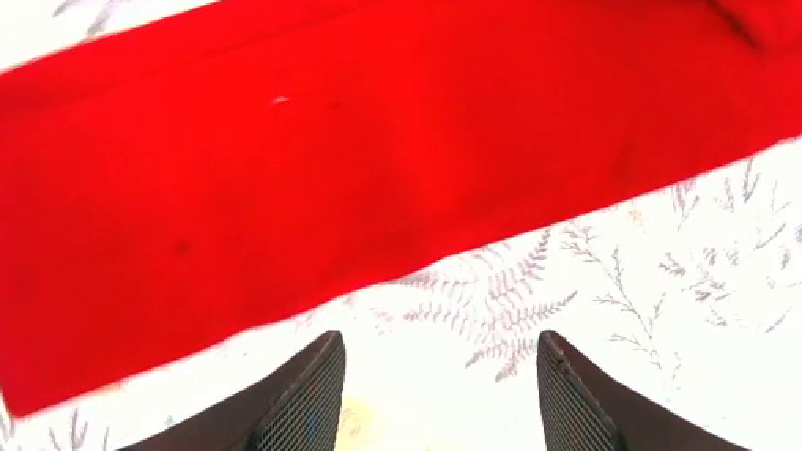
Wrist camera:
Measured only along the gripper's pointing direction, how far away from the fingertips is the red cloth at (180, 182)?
Around 15.8 cm to go.
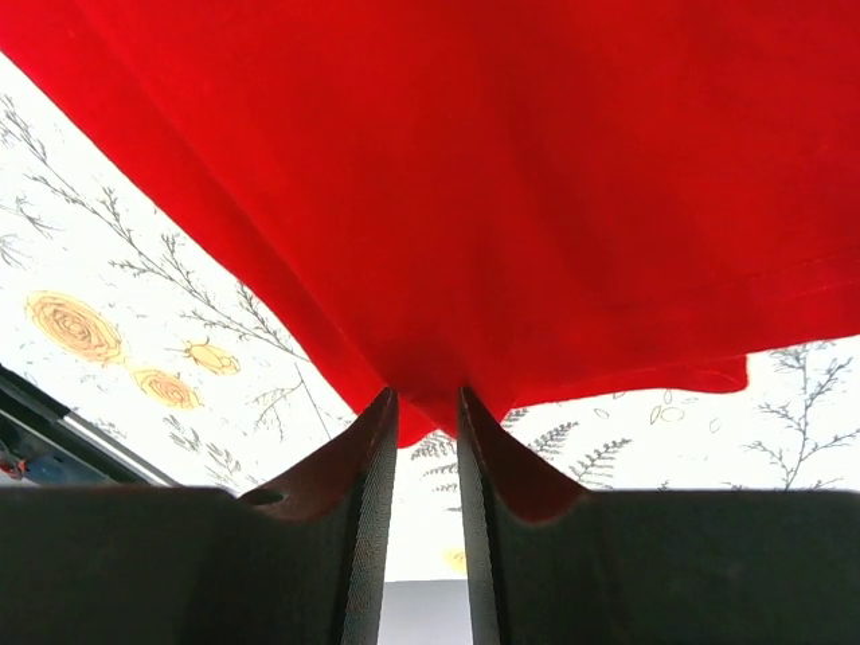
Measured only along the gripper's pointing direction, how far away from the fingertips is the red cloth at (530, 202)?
Around 1.9 cm to go.
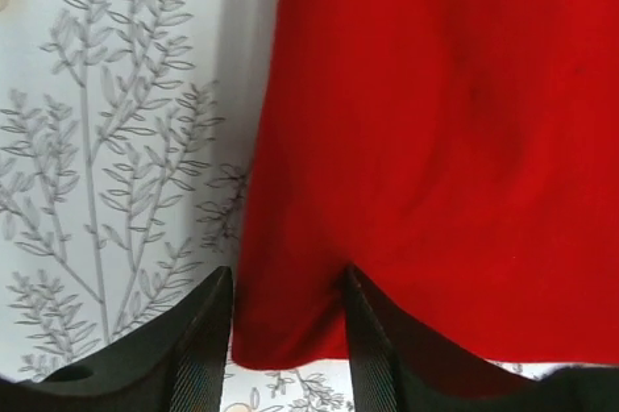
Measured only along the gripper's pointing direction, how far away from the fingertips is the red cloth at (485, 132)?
Around 2.8 cm to go.
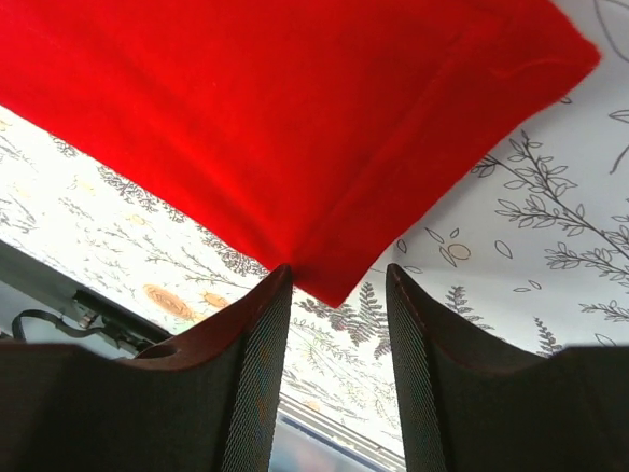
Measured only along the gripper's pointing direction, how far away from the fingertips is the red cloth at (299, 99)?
Around 1.2 cm to go.
